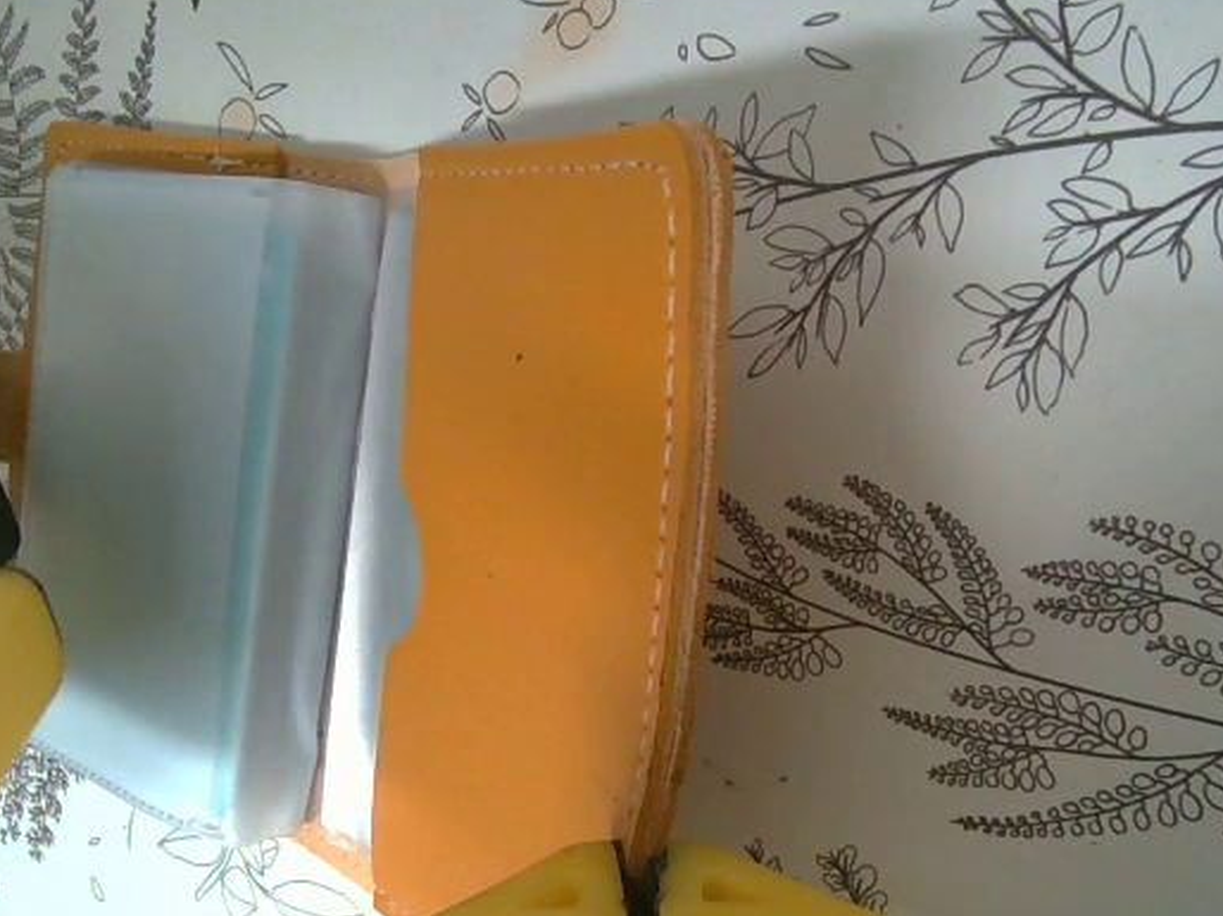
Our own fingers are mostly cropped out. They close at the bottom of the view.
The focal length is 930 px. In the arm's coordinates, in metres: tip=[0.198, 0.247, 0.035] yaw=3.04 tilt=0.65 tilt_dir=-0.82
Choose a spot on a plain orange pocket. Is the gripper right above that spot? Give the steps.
Plain orange pocket: pixel (527, 517)
Spot straight below the gripper: (733, 823)
Offset right in the picture ≈ -0.016 m
Offset up in the picture ≈ 0.038 m
Picture right, in the arm's axes = (cos(yaw), sin(yaw)) = (cos(3.04), sin(3.04)) = (-0.995, 0.101)
Picture up, in the arm's axes = (-sin(yaw), cos(yaw)) = (-0.101, -0.995)
Move = offset right * picture right + offset up * picture up = -0.016 * (-0.995, 0.101) + 0.038 * (-0.101, -0.995) = (0.012, -0.039) m
Goal = tip + move = (0.198, 0.247) + (0.012, -0.039) = (0.210, 0.208) m
Distance to move = sqrt(0.012^2 + (-0.039)^2) = 0.041 m
Lined up (within 0.02 m)? 0.041 >= 0.02, so no
